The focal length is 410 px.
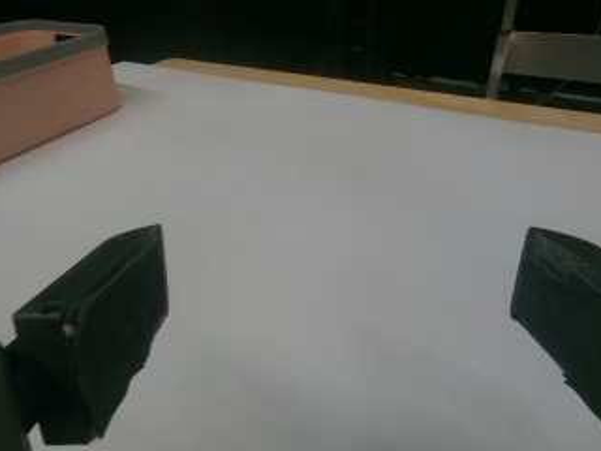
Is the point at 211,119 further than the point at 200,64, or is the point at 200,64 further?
the point at 200,64

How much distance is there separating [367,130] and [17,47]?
0.481 m

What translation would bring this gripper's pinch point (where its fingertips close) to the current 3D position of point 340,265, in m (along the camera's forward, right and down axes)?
(0.139, 0.017, 0.018)

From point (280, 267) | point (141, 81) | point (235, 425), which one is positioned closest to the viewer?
point (235, 425)

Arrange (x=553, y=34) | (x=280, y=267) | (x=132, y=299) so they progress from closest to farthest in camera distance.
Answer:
(x=132, y=299) → (x=280, y=267) → (x=553, y=34)

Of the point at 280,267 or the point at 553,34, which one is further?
the point at 553,34

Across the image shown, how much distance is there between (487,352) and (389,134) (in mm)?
243

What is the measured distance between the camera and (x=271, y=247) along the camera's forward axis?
27.0 centimetres

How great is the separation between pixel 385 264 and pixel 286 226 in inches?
2.96

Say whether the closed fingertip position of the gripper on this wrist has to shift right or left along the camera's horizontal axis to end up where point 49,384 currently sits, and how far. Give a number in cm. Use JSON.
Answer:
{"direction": "left", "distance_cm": 4.5}

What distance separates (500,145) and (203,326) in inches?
11.50

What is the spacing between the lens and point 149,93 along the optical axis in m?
0.532

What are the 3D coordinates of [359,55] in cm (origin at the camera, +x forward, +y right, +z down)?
(162.4, 23.6, -67.8)

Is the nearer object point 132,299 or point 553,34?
point 132,299

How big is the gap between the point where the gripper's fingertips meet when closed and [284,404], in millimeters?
103

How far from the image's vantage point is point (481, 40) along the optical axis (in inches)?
76.75

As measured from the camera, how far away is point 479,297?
0.732 ft

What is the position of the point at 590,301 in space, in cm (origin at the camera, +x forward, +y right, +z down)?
(6.9, 4.9, 1.3)

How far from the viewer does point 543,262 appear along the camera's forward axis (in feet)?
0.262

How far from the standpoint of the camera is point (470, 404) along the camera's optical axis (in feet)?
0.580

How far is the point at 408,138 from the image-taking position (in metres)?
0.379

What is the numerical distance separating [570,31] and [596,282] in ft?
6.209

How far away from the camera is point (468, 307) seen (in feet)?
0.719

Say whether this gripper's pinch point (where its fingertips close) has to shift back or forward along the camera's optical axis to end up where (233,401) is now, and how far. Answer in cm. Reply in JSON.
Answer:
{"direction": "forward", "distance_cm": 7.3}

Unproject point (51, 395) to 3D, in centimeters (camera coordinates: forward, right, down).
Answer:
(6.0, -3.7, 2.5)

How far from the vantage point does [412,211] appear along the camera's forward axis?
290 mm

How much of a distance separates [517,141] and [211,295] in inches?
11.64
